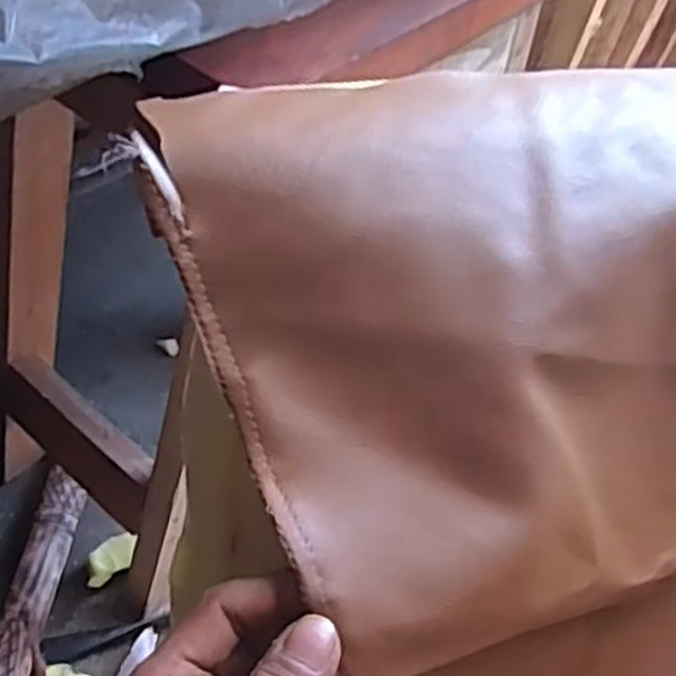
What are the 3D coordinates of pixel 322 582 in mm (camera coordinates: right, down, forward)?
(-5, 83, 280)

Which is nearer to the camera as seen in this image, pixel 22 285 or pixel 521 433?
pixel 521 433

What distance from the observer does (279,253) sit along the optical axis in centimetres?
31.2

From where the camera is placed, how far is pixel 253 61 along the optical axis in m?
0.483

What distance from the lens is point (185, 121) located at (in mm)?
320

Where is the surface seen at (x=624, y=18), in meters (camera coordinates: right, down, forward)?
(0.389, -0.428, 1.402)

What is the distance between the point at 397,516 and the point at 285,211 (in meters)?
0.114

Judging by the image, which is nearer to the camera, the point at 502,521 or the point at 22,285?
the point at 502,521

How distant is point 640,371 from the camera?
335 mm

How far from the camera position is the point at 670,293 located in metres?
0.335

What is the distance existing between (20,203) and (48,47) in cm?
31.0

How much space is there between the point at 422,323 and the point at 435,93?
0.293ft

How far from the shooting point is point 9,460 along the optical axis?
2.617 feet

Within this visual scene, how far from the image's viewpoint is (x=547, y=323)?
0.317 m

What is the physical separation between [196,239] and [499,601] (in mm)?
168

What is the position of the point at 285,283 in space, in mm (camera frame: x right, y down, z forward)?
(-20, -17, 311)

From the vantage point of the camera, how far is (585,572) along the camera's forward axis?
1.056ft

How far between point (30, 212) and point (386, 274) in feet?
1.478

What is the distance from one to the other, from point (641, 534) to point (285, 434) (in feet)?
0.481

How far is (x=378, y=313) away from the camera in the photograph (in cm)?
31.2
